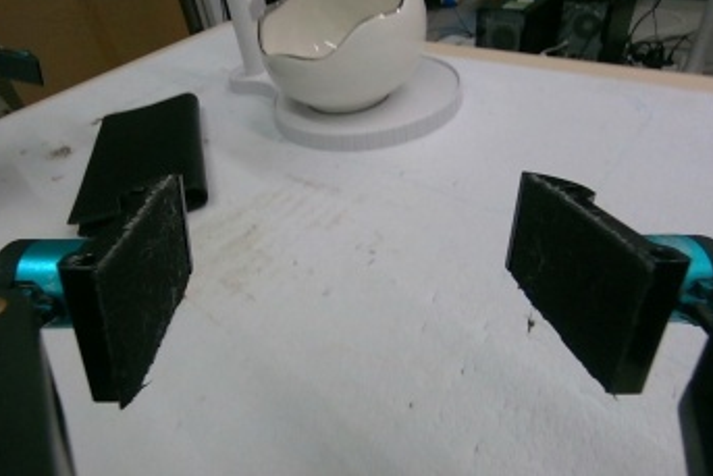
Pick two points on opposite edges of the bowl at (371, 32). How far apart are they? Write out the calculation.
Actual span ≈ 12.9 cm
Edges: (260, 44), (423, 44)
Span in pixels = 423 − 260 = 163 px
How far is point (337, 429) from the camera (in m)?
0.184
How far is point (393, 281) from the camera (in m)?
0.239
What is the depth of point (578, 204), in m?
0.086
